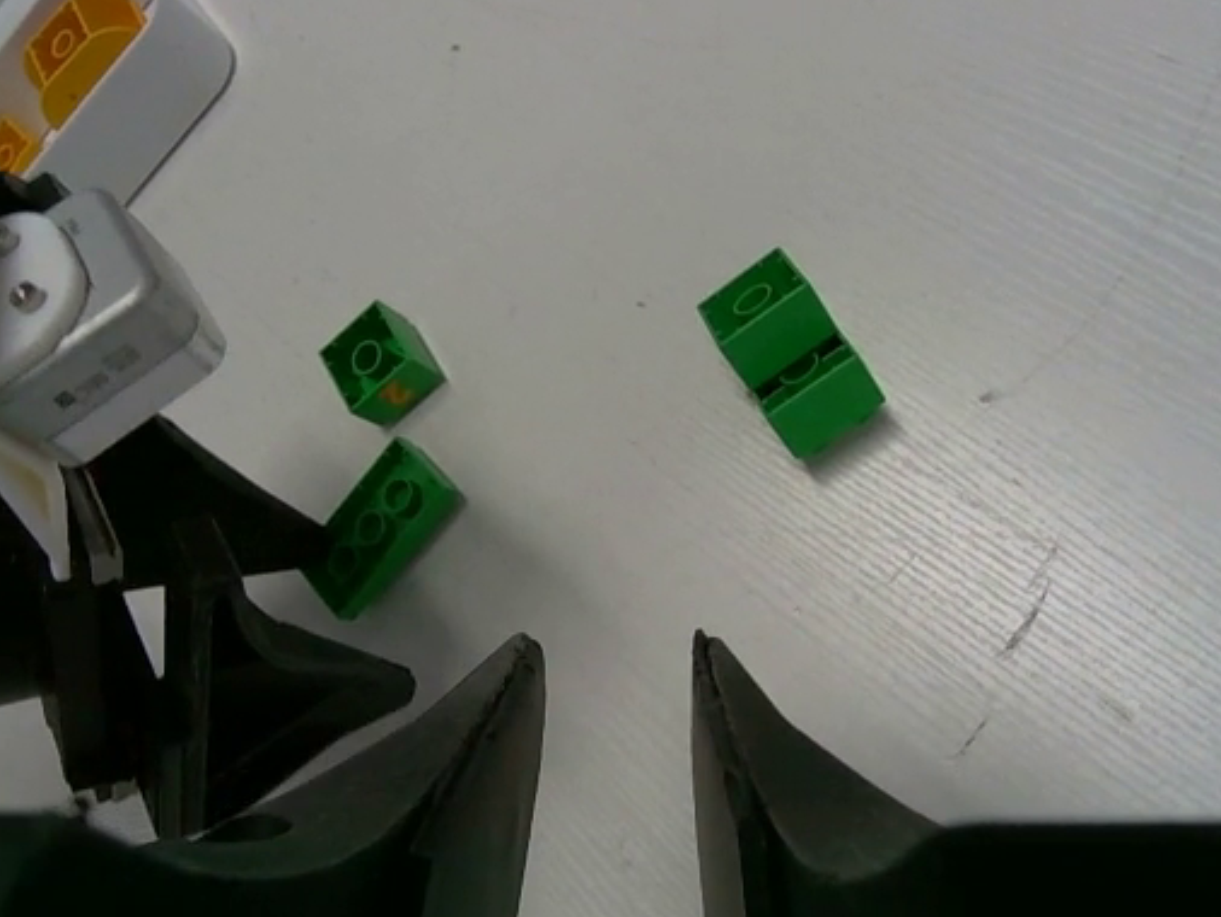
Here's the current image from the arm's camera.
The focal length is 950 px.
- Rotate the picture 90 degrees clockwise: which edge, bottom or top, is the green three-stud-long lego near x=797, y=368 now closer to?
- bottom
- Suppose the photo fades out column by column, beginning on the right. Is the green three-stud-long lego near x=797, y=368 gone before the middle of the picture?
- yes
